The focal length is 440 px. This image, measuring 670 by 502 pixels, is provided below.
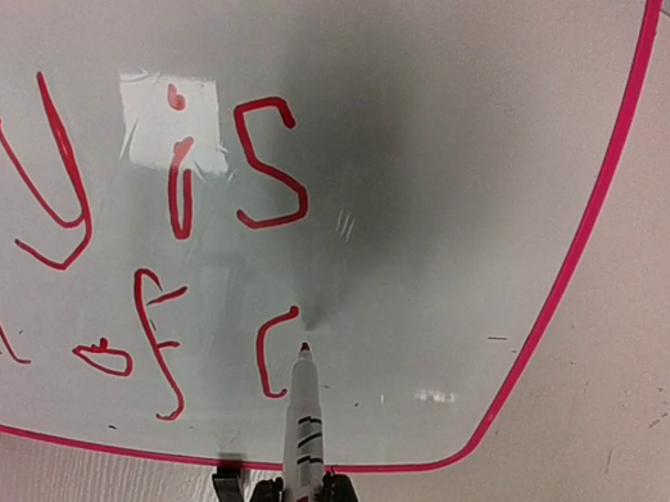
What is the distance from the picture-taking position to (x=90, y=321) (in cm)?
15.3

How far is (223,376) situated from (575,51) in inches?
6.92

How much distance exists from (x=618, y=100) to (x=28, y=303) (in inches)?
9.08

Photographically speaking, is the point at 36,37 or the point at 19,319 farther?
the point at 19,319

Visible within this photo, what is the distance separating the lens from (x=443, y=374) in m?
0.182

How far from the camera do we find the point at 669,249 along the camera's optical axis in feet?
0.942

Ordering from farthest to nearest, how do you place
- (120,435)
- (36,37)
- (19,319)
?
(120,435)
(19,319)
(36,37)

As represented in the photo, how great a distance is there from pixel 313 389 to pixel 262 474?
4.93 inches

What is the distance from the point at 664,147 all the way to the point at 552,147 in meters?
0.284

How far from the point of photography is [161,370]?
0.169 metres

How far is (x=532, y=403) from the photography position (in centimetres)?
25.2

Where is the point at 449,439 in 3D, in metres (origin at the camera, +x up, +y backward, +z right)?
(-0.098, -0.213, 0.062)

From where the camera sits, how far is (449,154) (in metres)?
0.131

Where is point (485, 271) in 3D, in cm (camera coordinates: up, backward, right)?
(-0.7, -15.5, 5.5)

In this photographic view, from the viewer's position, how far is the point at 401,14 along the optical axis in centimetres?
10.7

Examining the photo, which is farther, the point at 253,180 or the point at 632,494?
the point at 632,494

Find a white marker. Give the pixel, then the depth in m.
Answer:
(302, 434), 0.105 m

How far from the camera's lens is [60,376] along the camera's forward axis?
16.9cm
